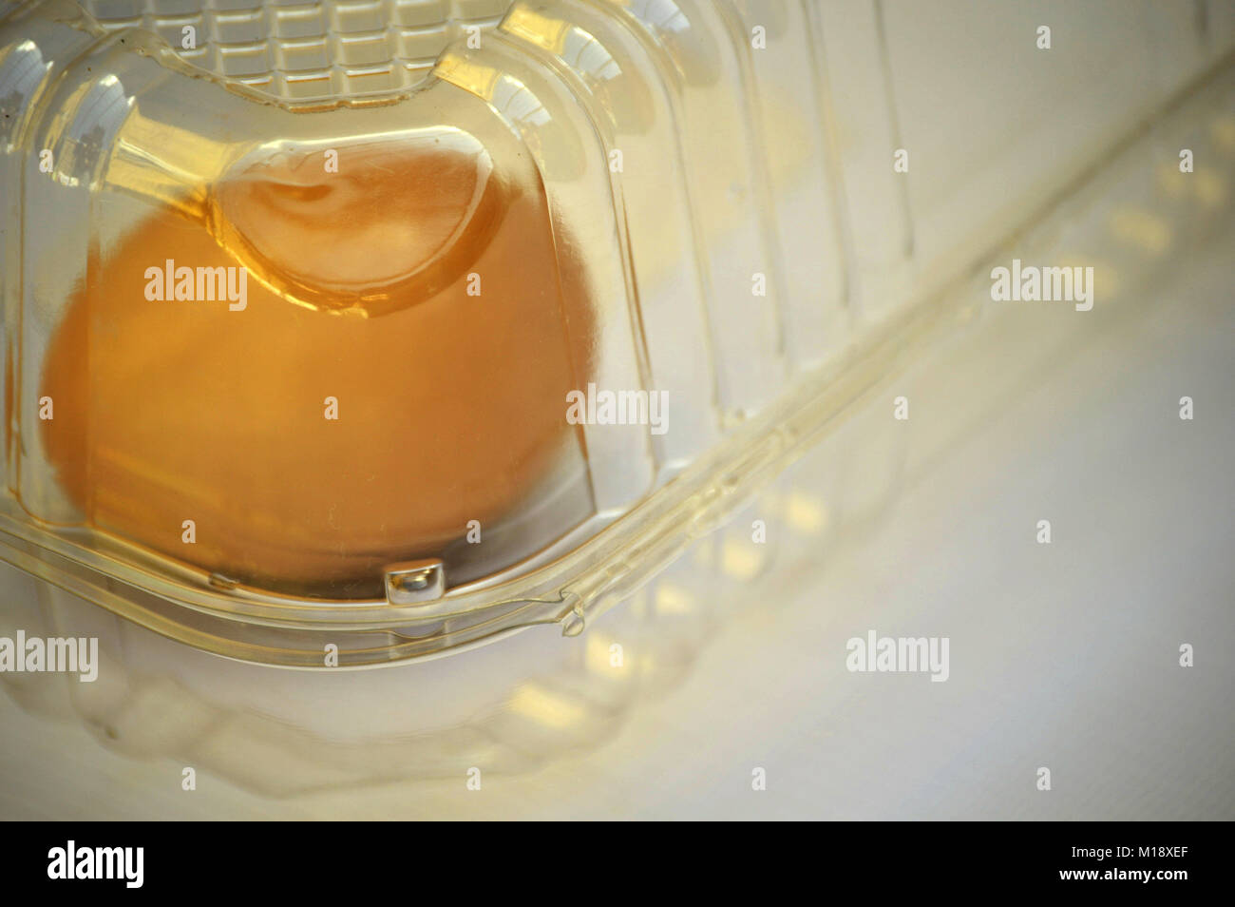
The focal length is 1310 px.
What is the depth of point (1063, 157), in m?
0.126
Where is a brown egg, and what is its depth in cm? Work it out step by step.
Position in the image: (293, 359)
Edge pixels: (52, 460), (579, 281)
Span in the image = √((579 - 52)² + (460 - 281)²) = 557 px
Real span ≈ 5.3 cm
Depth = focal length · real span / span in the image = 1310 · 5.3 / 557 = 12.5 cm
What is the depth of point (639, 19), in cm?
12.6
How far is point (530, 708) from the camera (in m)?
0.129
